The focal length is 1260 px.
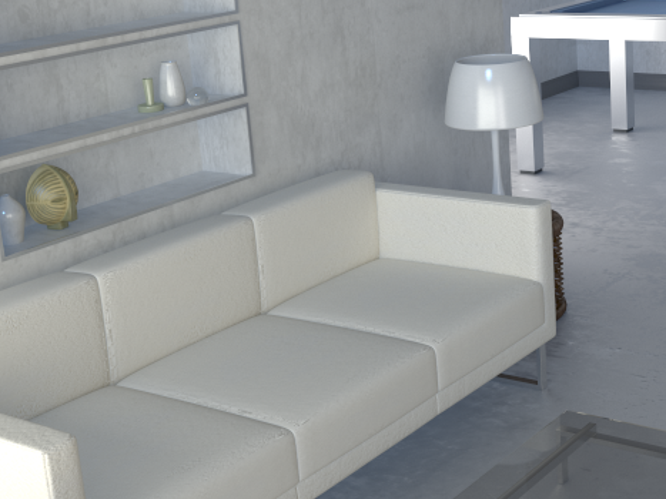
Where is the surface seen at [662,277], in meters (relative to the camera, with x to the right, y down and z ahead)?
(1.27, 0.11, 4.78)

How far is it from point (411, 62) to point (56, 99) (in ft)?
4.63

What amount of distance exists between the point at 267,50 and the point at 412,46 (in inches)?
30.3

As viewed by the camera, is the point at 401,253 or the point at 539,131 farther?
the point at 539,131

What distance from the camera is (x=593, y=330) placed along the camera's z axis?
4320 mm

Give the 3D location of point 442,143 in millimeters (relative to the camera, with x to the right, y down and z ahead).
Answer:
(414, -400, 4738)

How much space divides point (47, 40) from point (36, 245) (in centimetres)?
55

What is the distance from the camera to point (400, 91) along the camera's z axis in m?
4.49

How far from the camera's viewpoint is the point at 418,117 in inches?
181

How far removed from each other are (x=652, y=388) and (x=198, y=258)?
143 cm

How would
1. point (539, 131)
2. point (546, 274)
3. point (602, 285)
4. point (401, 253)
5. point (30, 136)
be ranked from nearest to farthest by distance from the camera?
point (30, 136) → point (546, 274) → point (401, 253) → point (602, 285) → point (539, 131)

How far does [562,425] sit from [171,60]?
5.19 ft

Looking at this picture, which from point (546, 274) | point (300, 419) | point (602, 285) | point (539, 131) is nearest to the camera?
point (300, 419)

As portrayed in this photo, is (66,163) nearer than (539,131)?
Yes

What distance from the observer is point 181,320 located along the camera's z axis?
3.45m

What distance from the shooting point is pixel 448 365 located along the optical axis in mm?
3390

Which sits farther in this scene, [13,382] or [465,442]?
[465,442]

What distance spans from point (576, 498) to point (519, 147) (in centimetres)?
385

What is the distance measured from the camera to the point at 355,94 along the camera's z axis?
4.30 meters

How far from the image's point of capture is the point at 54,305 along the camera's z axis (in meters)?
3.12

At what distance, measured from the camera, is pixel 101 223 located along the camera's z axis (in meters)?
3.56

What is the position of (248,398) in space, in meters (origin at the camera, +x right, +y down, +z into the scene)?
(-0.20, 0.36, 3.09)

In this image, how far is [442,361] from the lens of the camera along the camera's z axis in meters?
3.37
